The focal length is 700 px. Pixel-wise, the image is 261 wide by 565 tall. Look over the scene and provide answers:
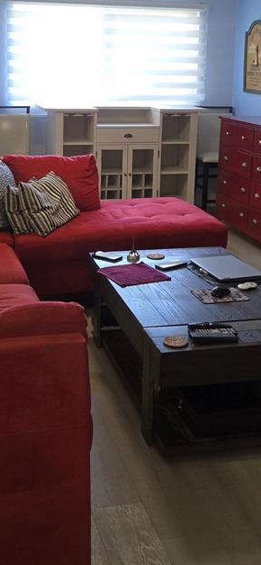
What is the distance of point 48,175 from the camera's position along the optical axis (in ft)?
14.1

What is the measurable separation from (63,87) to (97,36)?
22.6 inches

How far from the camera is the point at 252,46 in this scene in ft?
20.5

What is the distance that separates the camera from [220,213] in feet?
19.9

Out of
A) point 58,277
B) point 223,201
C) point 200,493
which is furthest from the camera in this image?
point 223,201

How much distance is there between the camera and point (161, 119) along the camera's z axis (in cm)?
604

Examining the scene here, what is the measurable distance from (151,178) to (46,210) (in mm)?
2351

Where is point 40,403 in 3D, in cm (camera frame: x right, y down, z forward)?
(-23, 30, 182)

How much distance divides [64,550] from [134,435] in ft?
3.06

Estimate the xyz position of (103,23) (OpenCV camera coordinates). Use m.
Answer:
(-0.25, -2.39, 6.27)

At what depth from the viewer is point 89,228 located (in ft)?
13.1

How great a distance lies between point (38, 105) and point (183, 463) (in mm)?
4186

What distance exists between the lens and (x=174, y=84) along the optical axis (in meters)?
6.64

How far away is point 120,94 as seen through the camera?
649cm

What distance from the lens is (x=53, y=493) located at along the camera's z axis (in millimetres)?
1877

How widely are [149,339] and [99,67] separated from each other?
436 cm

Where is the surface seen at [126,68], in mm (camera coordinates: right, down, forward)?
(-37, -2008, 6422)

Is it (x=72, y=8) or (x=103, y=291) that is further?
(x=72, y=8)

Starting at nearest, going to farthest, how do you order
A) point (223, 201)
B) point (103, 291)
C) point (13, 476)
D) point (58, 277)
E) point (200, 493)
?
point (13, 476) < point (200, 493) < point (103, 291) < point (58, 277) < point (223, 201)

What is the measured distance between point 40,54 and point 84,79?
468 millimetres

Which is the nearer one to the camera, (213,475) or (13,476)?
(13,476)

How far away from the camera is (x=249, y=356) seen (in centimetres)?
256

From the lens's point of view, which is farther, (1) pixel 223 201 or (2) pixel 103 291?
(1) pixel 223 201
